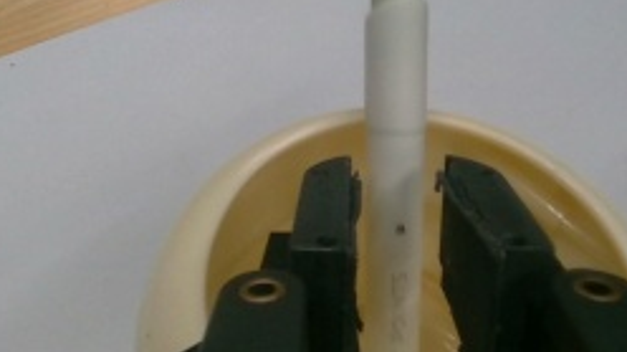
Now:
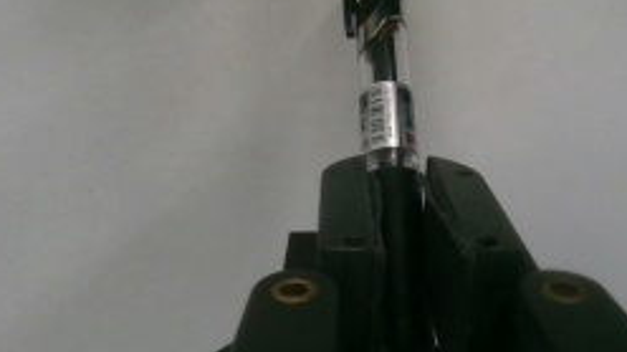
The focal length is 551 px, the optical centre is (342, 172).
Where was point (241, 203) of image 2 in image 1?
out of view
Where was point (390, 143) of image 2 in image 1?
moved
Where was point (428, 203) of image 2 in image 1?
on the gripper
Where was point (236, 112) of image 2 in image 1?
out of view
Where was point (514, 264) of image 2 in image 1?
on the gripper
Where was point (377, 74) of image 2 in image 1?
moved
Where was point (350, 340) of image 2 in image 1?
on the gripper
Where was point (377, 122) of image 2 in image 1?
moved
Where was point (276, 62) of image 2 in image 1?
out of view
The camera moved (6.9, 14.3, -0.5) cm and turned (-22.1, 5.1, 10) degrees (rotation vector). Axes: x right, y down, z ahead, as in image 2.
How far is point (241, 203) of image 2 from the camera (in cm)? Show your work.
Same point in image 1: out of view, so can't triangulate
Estimated depth ≈ 14.9 cm
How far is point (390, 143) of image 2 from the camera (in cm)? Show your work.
Same point in image 1: it moved, so can't triangulate
Estimated depth ≈ 9.5 cm
